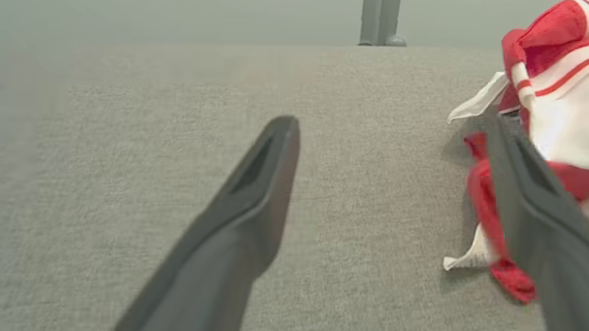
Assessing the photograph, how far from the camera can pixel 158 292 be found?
0.233ft

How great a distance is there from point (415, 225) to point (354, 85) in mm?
163

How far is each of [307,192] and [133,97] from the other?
165 mm

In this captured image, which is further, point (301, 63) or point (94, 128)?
point (301, 63)

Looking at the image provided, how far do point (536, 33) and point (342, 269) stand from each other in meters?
0.155

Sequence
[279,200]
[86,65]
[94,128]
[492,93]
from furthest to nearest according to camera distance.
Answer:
[86,65] → [94,128] → [492,93] → [279,200]

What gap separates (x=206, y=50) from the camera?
44.5 cm

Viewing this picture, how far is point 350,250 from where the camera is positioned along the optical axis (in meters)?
0.252

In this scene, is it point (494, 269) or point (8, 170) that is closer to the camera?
point (494, 269)

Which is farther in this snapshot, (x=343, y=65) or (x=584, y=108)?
(x=343, y=65)

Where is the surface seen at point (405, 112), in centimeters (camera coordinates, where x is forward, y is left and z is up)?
(35.6, -8.5, 4.1)

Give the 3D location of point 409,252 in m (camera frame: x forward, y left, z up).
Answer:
(0.250, -0.061, -0.046)

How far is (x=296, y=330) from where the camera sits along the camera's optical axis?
0.728 feet

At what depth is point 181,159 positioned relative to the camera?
0.309m

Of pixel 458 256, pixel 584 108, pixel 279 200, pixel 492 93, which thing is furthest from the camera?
pixel 492 93

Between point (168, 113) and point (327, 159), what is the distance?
0.398ft

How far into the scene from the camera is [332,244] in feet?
0.840

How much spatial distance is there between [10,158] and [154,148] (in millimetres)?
82

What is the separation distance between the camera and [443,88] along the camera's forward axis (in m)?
0.388

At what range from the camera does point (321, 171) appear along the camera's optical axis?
29.9 cm

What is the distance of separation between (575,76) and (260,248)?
21.3 centimetres

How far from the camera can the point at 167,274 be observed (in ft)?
0.242

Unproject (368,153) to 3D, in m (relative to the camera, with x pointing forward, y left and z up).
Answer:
(0.313, -0.049, 0.008)
